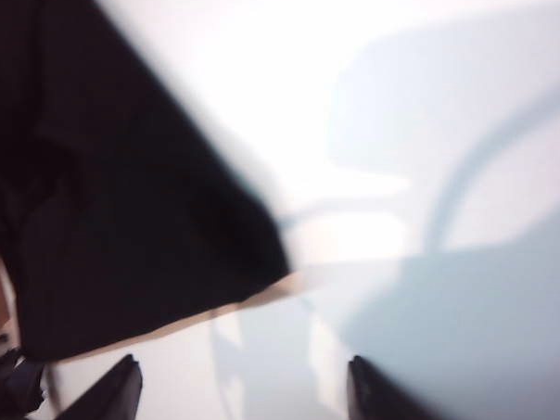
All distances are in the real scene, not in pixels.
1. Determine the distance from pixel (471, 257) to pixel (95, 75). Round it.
I'd say 0.19 metres.
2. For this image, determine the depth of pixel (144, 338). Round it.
0.25 metres or so.
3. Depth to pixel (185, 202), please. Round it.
It's roughly 0.16 metres from the lens.
